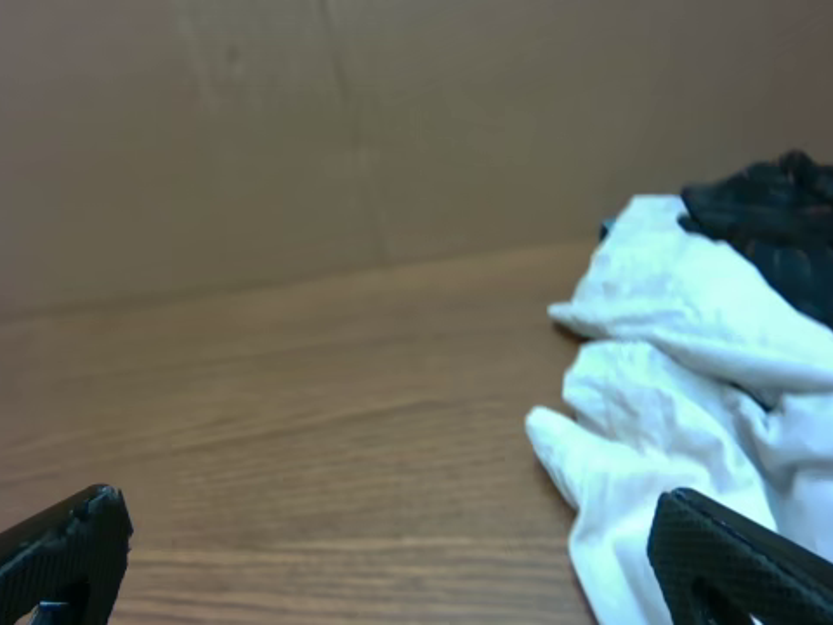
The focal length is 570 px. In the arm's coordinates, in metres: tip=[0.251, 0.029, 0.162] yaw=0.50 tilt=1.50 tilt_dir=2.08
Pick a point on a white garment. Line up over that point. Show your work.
White garment: pixel (828, 466)
Where the gripper would land: below the image
Error right in the image ≈ 0.156 m
Error up in the image ≈ 0.103 m
Image right, in the arm's axes = (cos(yaw), sin(yaw)) = (cos(0.50), sin(0.50)) = (0.878, 0.479)
Image up, in the arm's axes = (-sin(yaw), cos(yaw)) = (-0.479, 0.878)
Move = error right * image right + error up * image up = 0.156 * (0.878, 0.479) + 0.103 * (-0.479, 0.878) = (0.088, 0.165) m
New position = tip + move = (0.251, 0.029) + (0.088, 0.165) = (0.339, 0.194) m
Length of the move = sqrt(0.088^2 + 0.165^2) = 0.187 m
Lined up to begin with (within 0.02 m)? 0.187 >= 0.02, so no
